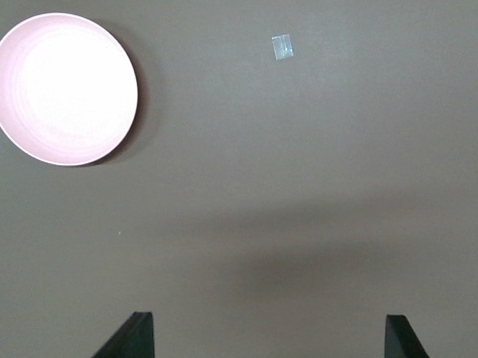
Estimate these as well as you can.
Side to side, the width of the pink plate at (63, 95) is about 200 millimeters.
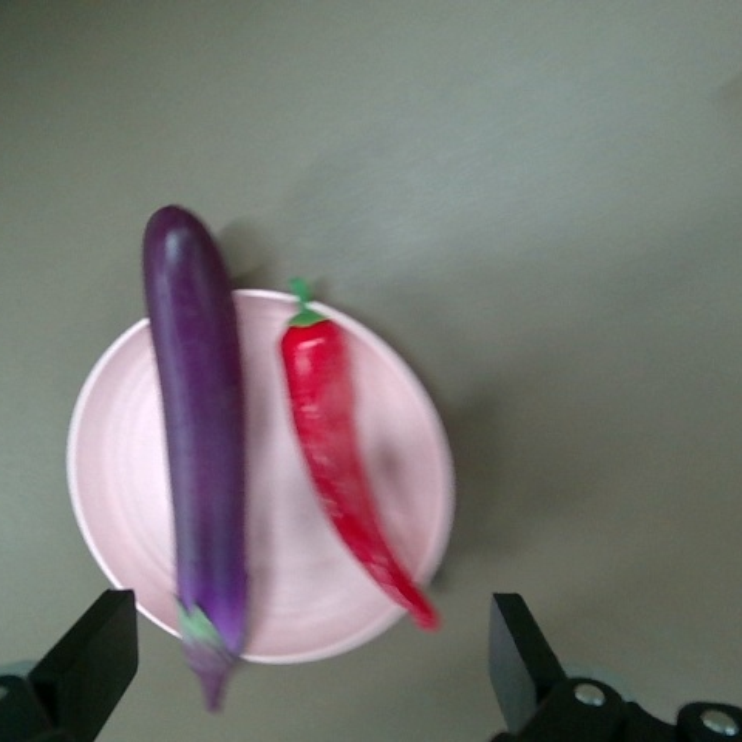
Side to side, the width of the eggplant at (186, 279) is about 37 millimeters.
